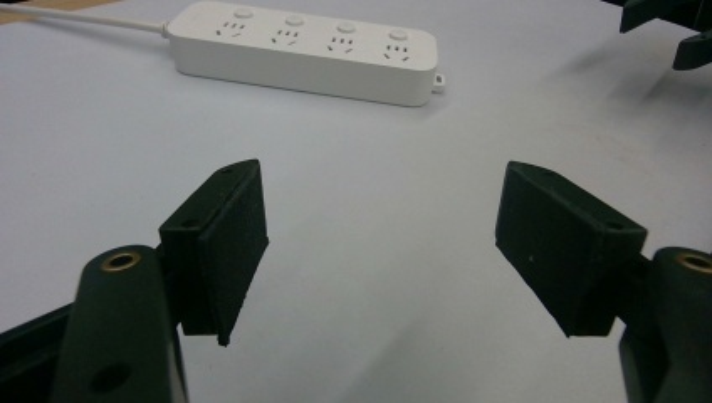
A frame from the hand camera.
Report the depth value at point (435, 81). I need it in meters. 0.296 m
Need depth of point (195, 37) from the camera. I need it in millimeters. 263 mm
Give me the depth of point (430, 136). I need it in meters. 0.261 m
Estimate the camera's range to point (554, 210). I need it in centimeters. 8.5 cm
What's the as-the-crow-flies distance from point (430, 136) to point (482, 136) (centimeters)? 3.9 cm
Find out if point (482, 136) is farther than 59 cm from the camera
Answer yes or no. no
